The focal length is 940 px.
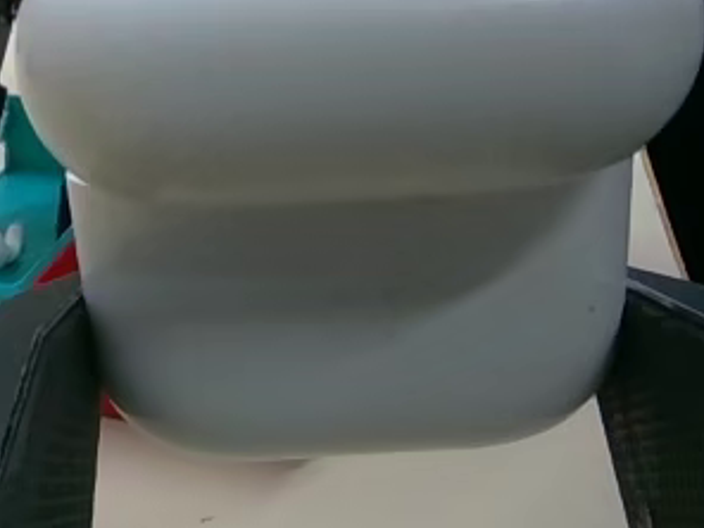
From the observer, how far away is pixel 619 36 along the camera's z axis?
70mm

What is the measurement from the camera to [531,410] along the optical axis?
88 millimetres

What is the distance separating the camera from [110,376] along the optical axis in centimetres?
8.9

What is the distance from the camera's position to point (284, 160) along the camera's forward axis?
72mm

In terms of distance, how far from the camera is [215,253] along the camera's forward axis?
82 millimetres

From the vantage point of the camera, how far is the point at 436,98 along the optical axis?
0.230ft

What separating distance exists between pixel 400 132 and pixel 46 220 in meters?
0.250

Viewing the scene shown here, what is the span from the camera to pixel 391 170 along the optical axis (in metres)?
0.074

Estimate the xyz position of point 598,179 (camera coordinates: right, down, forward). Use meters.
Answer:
(0.021, -0.007, 0.082)

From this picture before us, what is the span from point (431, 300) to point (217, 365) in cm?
2.0

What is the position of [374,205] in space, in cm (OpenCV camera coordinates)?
(0.2, -0.5, 8.0)

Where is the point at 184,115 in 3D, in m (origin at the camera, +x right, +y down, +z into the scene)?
(-0.013, -0.011, 0.069)

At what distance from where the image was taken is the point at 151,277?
0.271 feet

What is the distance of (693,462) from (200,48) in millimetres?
51

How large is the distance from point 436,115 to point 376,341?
23mm

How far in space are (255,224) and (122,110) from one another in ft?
0.055

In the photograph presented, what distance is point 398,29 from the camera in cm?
6.9
